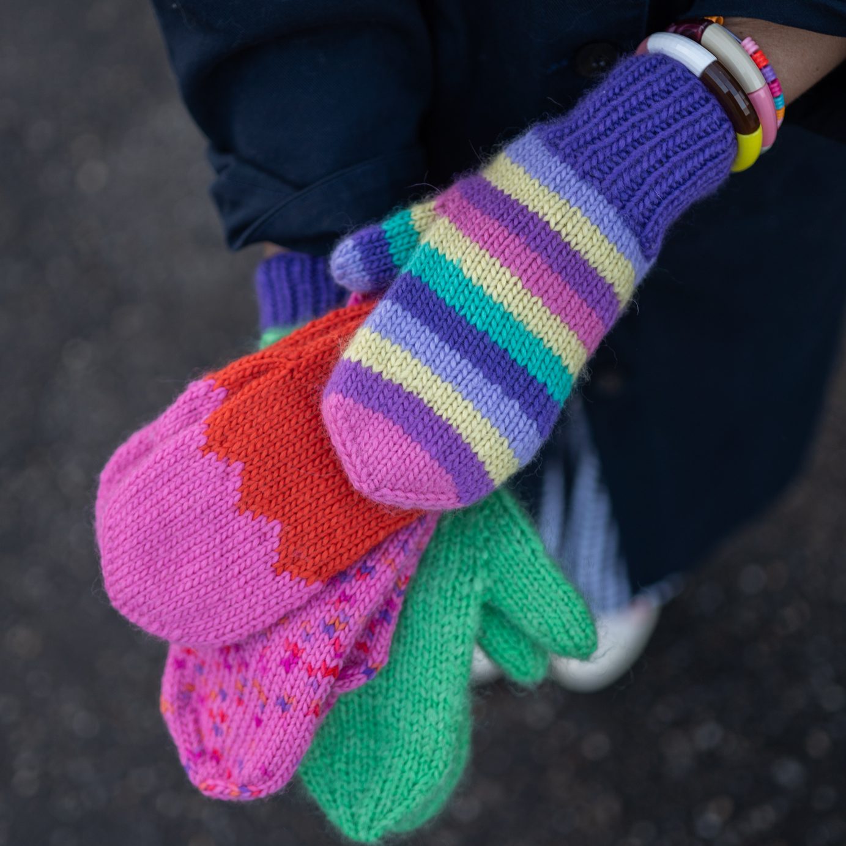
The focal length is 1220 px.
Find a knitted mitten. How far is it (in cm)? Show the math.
Pixel: (519, 289)
Endpoints: (356, 488), (691, 75)
Size in pixels = sqrt((691 - 356)^2 + (488 - 75)^2) = 532 px
True size: about 25.0 cm
Depth = focal length * true size / size in pixels = 1220 * 25.0 / 532 = 57.3 cm
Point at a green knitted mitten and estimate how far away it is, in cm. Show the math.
Pixel: (432, 670)
Endpoints: (340, 827), (536, 533)
Size in pixels = sqrt((536 - 340)^2 + (827 - 533)^2) = 353 px
True size: about 18.5 cm
Depth = focal length * true size / size in pixels = 1220 * 18.5 / 353 = 63.9 cm
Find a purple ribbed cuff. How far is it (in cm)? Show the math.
Pixel: (646, 143)
Endpoints: (582, 99), (712, 190)
Size in pixels = sqrt((712 - 582)^2 + (190 - 99)^2) = 159 px
True size: about 7.5 cm
Depth = focal length * true size / size in pixels = 1220 * 7.5 / 159 = 57.5 cm
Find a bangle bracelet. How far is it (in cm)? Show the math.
Pixel: (717, 88)
Endpoints: (667, 32), (759, 154)
Size in pixels = sqrt((759 - 667)^2 + (154 - 32)^2) = 153 px
True size: about 7.3 cm
Depth = focal length * true size / size in pixels = 1220 * 7.3 / 153 = 58.2 cm
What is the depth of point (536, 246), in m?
0.57
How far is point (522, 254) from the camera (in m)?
0.57
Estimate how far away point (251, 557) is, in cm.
58.6
